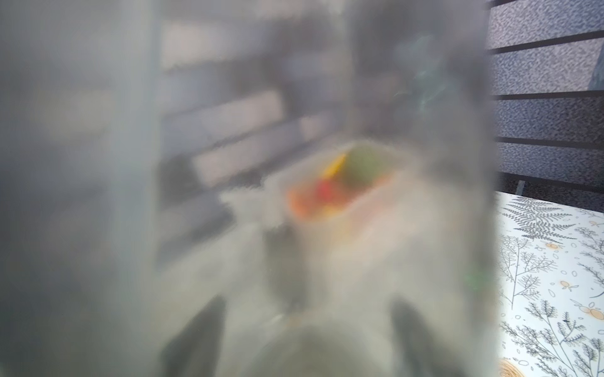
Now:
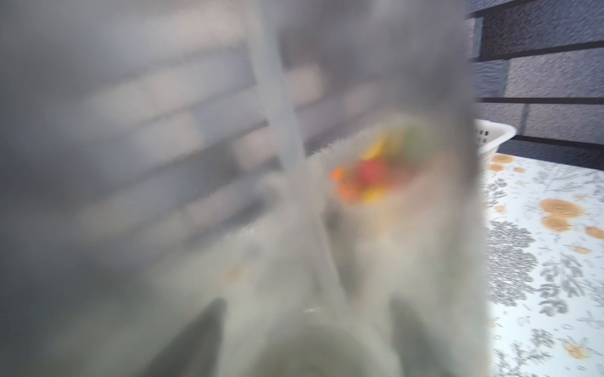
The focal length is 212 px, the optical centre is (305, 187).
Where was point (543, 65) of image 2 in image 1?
[451, 108]
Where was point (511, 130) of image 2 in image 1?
[432, 156]
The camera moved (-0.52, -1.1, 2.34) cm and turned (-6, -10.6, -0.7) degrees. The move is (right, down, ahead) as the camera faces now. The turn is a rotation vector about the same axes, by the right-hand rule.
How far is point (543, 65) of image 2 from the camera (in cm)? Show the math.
In image 1: (451, 108)
Lens distortion: small, but non-square pixels can throw off triangulation
Depth ≈ 44.2 cm
